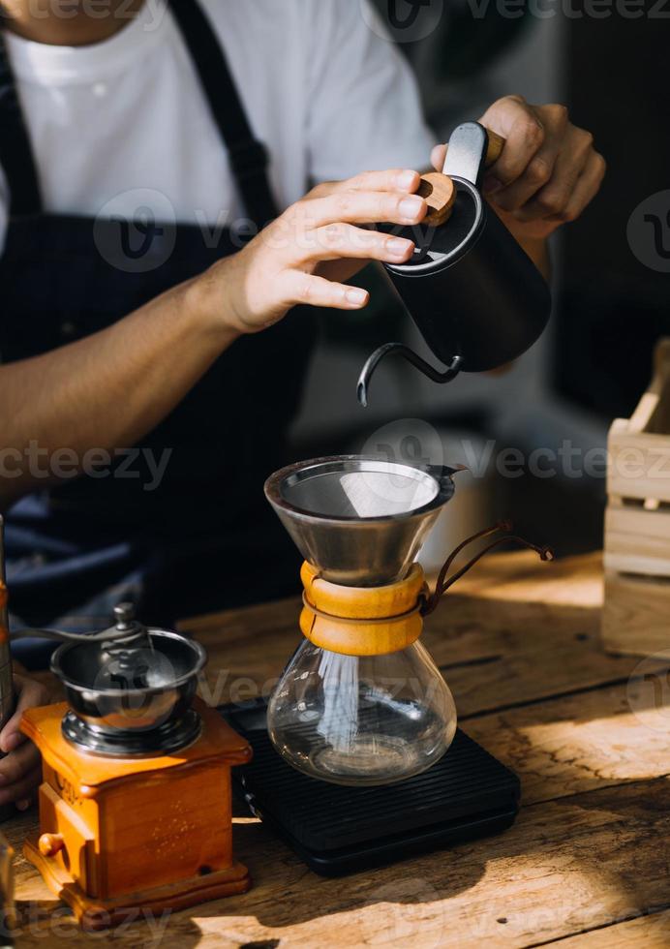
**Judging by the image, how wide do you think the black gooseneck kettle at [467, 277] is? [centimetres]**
Best guess: 9.7 centimetres.

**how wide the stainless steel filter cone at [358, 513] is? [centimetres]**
About 9.1 centimetres.

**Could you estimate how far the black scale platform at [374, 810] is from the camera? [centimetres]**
Maybe 97.4 centimetres.

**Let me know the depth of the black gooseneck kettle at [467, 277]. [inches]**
Looks like 41.5 inches.

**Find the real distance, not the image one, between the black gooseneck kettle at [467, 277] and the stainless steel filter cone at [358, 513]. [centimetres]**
Close to 16.0 centimetres.

